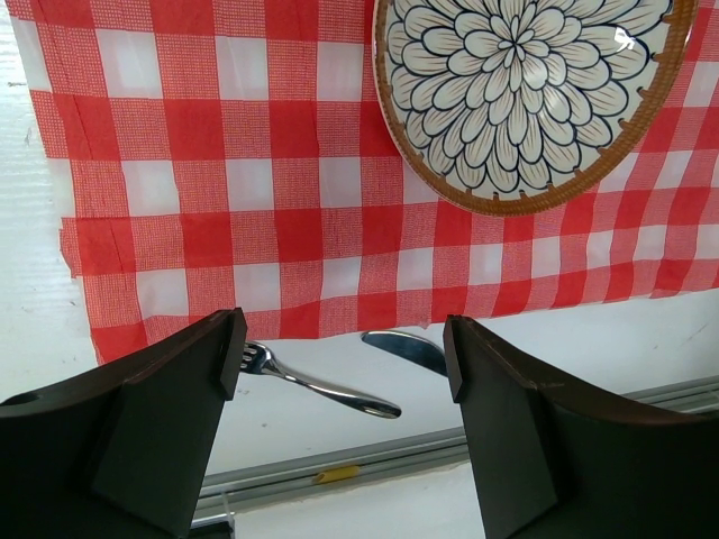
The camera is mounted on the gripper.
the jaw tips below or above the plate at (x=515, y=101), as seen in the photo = below
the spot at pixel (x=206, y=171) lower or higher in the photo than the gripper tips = higher
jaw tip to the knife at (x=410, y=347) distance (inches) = 8.8
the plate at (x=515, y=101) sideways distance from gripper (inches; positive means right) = +4.2
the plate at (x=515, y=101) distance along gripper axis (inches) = 7.4
